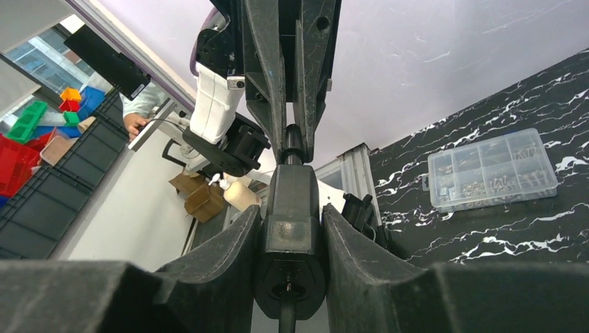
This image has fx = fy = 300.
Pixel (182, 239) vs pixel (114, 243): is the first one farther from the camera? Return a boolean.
true
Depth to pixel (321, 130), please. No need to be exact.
87 centimeters
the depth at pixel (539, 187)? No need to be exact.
50 centimeters
